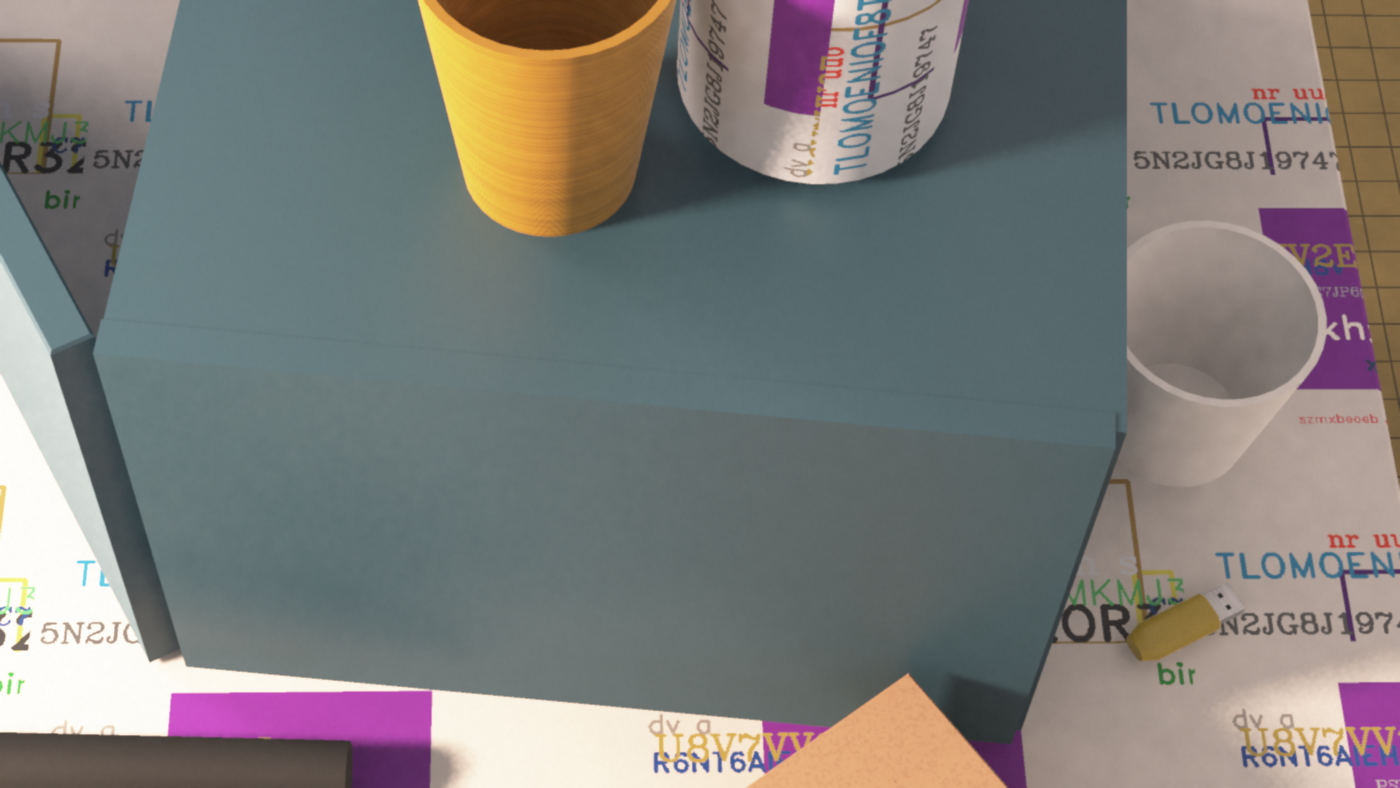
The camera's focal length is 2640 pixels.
- Which is the far one, the spot at <141, 304> or the plug at pixel <1184, 623>? Reply in plain English.
- Farther: the plug at pixel <1184, 623>
- Which is the far one, the spot at <900, 7> or the cup at pixel <1211, 344>? Reply in plain English.
- Farther: the cup at pixel <1211, 344>
- Which is the far one, the spot at <180, 198> or the spot at <1342, 780>? Reply in plain English.
- Farther: the spot at <1342, 780>
- Which is the far one, the spot at <39, 740> or the spot at <715, 33>? Reply in plain English.
- Farther: the spot at <39, 740>
- The spot at <1226, 271> is how far from the camera? Reply in plain English.
- Maybe 0.988 meters.
- Please give distance of the plug at pixel <1184, 623> from the cup at pixel <1211, 344>. Reply in plain English.
- Best guess: 0.117 meters.
- How far does the spot at <141, 304> sit from the spot at <715, 33>? Reply in plain English.
- Around 0.187 meters, point to point.
